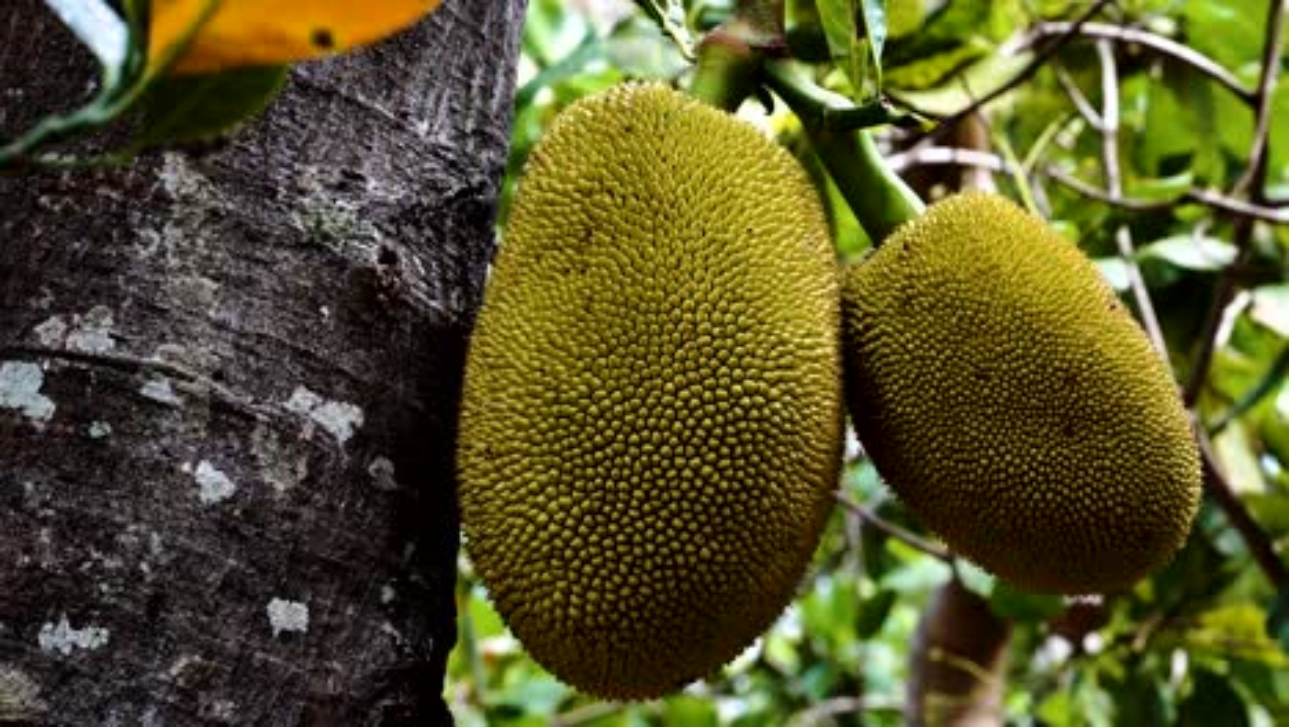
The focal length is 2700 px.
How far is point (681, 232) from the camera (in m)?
1.58
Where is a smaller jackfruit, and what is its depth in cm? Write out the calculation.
Location: (1017, 400)
Edges: (893, 235), (1144, 574)
Size in pixels = √((1144 - 893)² + (574 - 235)²) = 422 px
Actual size ≈ 25.6 cm
Distance = focal length × actual size / size in pixels = 2700 × 25.6 / 422 = 163.8 cm
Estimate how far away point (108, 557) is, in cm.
138.3
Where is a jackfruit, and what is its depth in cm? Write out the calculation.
Location: (651, 395)
Edges: (623, 698), (678, 97)
Size in pixels = √((678 - 623)² + (698 - 97)²) = 604 px
Actual size ≈ 34.2 cm
Distance = focal length × actual size / size in pixels = 2700 × 34.2 / 604 = 152.9 cm
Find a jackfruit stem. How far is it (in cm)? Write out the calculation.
Location: (846, 155)
Edges: (775, 61), (902, 224)
Size in pixels = √((902 - 775)² + (224 - 61)²) = 207 px
Actual size ≈ 13.7 cm
Distance = focal length × actual size / size in pixels = 2700 × 13.7 / 207 = 178.7 cm
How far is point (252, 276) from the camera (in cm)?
146.6
